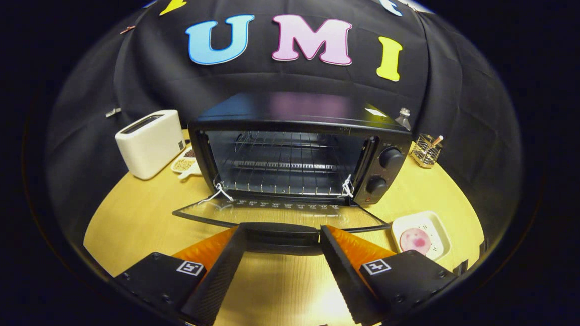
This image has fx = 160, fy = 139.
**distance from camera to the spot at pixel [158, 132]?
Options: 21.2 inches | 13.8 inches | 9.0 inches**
13.8 inches

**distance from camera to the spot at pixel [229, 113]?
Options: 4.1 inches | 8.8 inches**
8.8 inches

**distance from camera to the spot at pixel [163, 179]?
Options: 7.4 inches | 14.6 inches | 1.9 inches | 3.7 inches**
14.6 inches

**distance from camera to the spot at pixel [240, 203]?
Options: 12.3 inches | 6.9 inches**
12.3 inches

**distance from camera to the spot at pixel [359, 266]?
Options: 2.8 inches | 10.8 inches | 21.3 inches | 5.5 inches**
2.8 inches

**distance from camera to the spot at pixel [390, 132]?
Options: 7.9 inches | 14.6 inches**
7.9 inches

